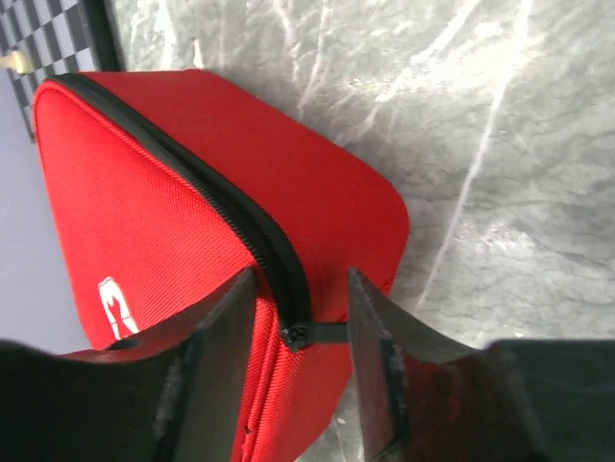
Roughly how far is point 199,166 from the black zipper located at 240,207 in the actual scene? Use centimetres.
3.0 cm
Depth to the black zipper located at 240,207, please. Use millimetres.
149 mm
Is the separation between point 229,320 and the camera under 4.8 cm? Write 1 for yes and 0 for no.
0
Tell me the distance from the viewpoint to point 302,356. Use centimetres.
15.6 cm
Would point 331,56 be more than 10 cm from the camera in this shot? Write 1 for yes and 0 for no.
1
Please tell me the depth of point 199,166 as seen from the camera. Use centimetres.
16.2 cm
